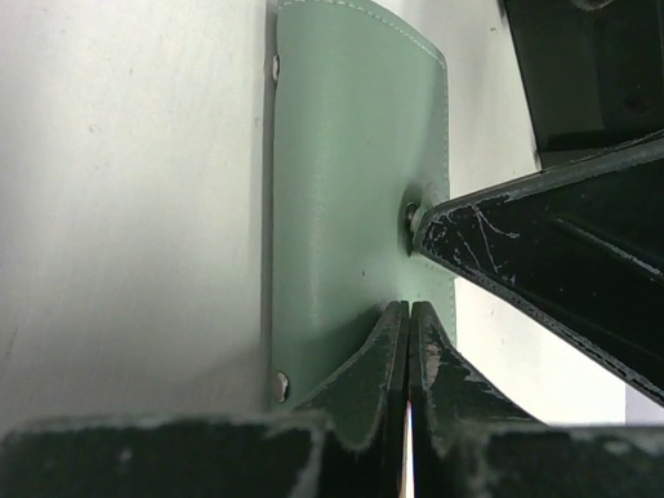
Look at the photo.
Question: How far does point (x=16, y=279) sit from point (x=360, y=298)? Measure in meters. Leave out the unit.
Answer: 0.071

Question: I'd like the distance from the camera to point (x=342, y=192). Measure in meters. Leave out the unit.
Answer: 0.131

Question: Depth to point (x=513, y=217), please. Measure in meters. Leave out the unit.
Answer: 0.131

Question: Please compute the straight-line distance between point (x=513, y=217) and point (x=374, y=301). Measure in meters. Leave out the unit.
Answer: 0.040

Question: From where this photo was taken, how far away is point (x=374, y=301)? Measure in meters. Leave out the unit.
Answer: 0.140

